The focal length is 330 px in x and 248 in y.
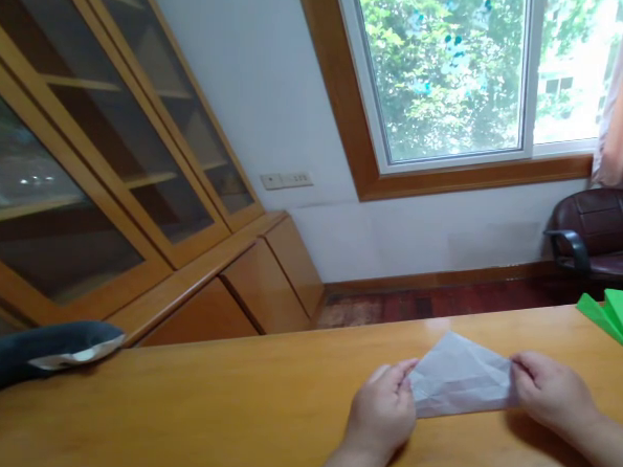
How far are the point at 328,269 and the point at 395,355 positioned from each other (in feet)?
5.07

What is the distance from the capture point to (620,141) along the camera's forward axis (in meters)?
1.29

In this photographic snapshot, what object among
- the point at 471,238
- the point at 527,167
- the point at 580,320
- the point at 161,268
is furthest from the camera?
the point at 471,238

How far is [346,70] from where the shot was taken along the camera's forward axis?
1.53m

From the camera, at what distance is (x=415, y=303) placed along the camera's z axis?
1759 mm

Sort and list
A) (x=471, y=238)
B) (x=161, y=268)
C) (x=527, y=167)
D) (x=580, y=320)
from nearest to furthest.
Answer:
(x=580, y=320) < (x=161, y=268) < (x=527, y=167) < (x=471, y=238)

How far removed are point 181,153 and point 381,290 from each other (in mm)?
1239

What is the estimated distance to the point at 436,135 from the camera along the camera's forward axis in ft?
16.44

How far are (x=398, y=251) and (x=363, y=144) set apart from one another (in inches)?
28.74

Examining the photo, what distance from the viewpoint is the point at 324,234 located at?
6.314 ft

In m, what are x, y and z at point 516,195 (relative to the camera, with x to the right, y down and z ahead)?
(1.039, -0.295, 1.573)

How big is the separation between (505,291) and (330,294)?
1.05m

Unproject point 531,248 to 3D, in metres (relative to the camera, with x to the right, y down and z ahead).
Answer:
(1.208, 0.073, 1.614)

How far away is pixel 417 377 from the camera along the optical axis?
34.4cm

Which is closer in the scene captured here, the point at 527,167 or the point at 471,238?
the point at 527,167

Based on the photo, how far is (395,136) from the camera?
526.7 centimetres

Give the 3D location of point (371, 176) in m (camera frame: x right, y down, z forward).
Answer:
(0.293, -0.362, 1.690)

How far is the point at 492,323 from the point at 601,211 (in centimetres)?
138.8

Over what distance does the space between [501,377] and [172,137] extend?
4.451ft

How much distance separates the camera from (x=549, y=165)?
144.1cm

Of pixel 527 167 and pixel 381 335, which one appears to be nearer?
pixel 381 335

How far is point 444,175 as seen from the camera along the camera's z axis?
1594mm

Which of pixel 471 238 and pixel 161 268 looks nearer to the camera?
pixel 161 268
